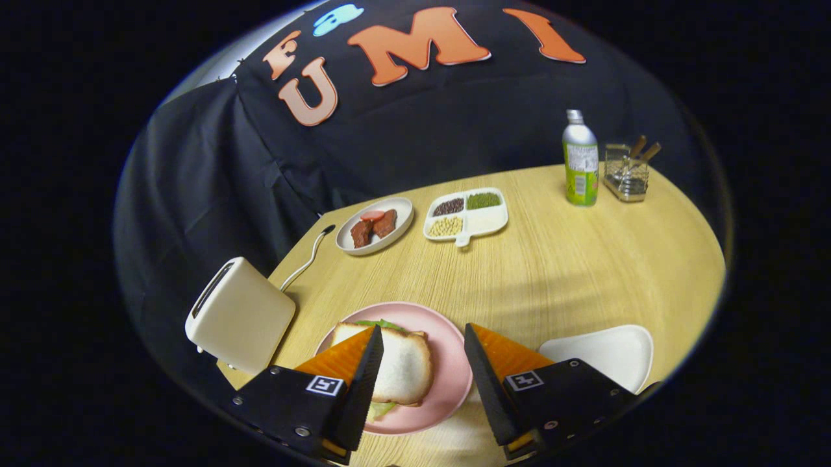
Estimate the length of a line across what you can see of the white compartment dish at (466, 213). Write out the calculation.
True size ≈ 16.5 cm
Opposite edges: (423, 226), (507, 211)
Size in pixels = √((507 - 423)² + (226 - 211)²) = 85 px
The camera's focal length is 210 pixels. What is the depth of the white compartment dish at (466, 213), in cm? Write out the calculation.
Depth = focal length · true size / size in pixels = 210 · 16.5 / 85 = 40.8 cm
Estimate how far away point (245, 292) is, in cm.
25.1
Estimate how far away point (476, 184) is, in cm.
52.8
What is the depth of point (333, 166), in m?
0.815
